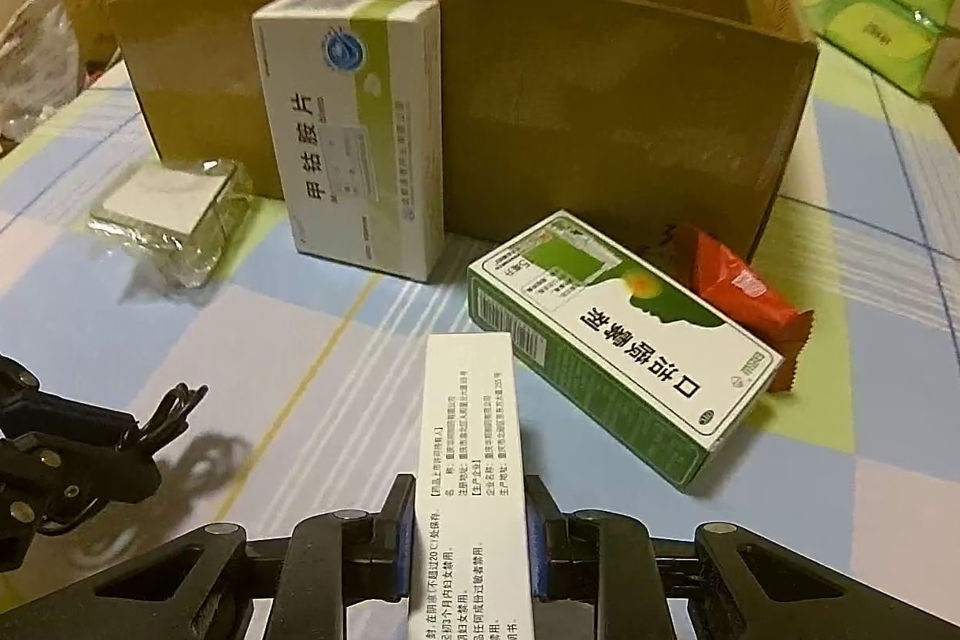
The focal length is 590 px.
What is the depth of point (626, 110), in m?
0.20
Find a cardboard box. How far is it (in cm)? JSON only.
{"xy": [642, 355], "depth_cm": 19.5}
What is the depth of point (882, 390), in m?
0.22
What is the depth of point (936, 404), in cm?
21.1
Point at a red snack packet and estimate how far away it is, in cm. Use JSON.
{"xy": [712, 270], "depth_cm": 21.3}
